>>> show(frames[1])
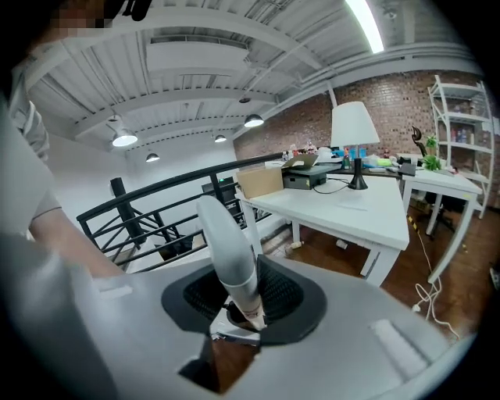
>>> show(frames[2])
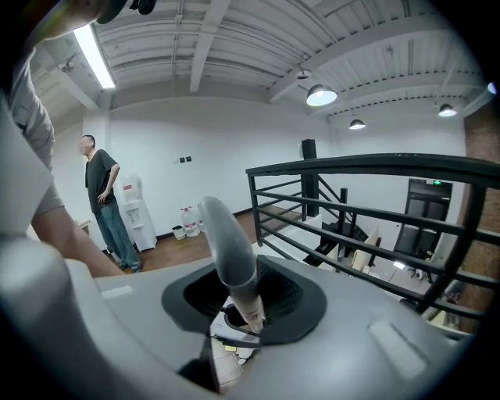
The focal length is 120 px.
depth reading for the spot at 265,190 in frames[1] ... 2 ft.
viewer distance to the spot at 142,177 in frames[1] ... 14 ft.
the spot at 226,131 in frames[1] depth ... 20 ft.
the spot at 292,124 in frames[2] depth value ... 10 ft.
